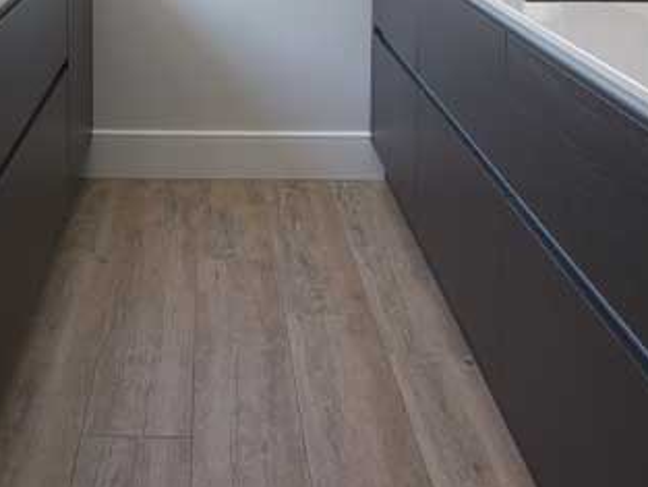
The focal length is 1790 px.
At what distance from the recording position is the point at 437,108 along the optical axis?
164 inches

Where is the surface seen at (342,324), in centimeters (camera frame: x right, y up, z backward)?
(4, -19, -427)

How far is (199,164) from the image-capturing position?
237 inches

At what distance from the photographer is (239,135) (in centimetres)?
599

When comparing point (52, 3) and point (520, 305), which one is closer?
point (520, 305)

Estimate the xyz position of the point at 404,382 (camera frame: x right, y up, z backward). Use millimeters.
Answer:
(171, -293, -3814)

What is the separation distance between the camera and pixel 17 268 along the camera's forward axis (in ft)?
12.0

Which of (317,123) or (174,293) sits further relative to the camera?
(317,123)

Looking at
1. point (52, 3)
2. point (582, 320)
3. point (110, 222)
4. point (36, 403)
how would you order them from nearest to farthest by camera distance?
1. point (582, 320)
2. point (36, 403)
3. point (52, 3)
4. point (110, 222)

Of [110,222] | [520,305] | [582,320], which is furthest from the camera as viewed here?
[110,222]

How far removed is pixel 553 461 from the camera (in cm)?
273

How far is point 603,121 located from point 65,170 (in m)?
2.77

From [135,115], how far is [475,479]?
3.01m

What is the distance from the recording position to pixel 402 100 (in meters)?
4.92

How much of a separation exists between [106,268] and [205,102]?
1.33 meters

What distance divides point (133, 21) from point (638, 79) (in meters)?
3.92

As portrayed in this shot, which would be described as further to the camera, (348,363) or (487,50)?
(348,363)

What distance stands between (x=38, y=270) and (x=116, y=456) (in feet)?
2.90

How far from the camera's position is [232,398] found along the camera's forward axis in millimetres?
3683

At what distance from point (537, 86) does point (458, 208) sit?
103 cm

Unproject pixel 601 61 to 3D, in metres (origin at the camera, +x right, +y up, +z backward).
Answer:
(0.36, 0.24, -2.34)

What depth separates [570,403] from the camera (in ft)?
8.44

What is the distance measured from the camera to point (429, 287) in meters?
4.62
